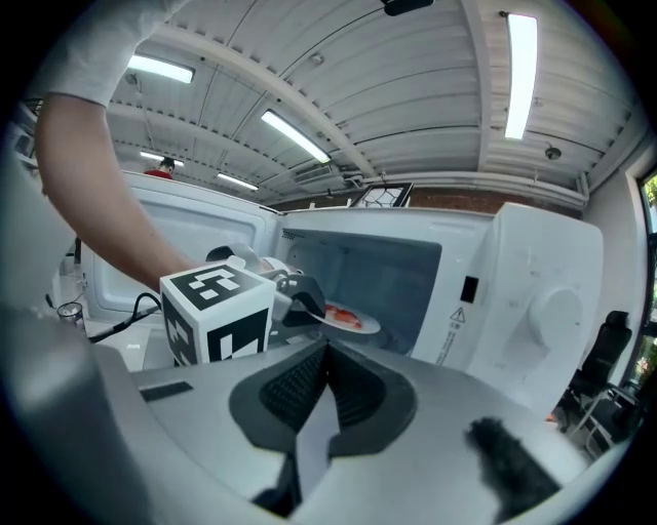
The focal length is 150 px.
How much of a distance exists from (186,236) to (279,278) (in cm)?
20.2

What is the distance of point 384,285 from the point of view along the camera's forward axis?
409mm

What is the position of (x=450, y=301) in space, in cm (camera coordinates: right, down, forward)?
(10.7, 3.5, 11.6)

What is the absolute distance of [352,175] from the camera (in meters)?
2.751

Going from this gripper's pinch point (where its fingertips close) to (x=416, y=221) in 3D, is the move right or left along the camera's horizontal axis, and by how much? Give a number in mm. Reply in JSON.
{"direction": "right", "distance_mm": 94}

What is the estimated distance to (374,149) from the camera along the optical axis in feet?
7.076

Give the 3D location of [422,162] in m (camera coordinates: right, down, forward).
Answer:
(1.536, -1.664, 2.086)

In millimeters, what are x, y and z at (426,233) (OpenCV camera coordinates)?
(94, -28, 135)

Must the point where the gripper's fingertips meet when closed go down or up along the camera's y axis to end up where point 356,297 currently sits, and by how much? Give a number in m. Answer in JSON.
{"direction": "down", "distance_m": 0.054}

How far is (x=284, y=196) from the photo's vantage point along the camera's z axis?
4.320m

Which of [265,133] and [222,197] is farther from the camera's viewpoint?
[265,133]

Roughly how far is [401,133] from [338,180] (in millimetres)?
1570

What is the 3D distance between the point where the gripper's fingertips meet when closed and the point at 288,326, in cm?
9.8

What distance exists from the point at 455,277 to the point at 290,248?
300 millimetres

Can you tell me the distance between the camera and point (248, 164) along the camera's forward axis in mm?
3221

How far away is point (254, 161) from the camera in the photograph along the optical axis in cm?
305.7

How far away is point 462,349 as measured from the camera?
0.100m

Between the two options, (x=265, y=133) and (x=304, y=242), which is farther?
(x=265, y=133)

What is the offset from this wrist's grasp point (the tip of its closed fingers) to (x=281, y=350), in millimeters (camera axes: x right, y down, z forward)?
(-21, -1, -24)

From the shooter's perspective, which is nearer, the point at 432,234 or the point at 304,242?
the point at 432,234

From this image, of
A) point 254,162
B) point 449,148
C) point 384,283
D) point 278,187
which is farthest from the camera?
point 278,187

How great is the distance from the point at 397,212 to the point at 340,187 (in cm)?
347.7

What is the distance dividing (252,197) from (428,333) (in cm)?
558.1

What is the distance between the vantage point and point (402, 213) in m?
0.151

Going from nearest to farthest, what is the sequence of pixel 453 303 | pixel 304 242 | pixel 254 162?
1. pixel 453 303
2. pixel 304 242
3. pixel 254 162

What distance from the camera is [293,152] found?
104.13 inches

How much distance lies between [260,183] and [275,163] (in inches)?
47.16
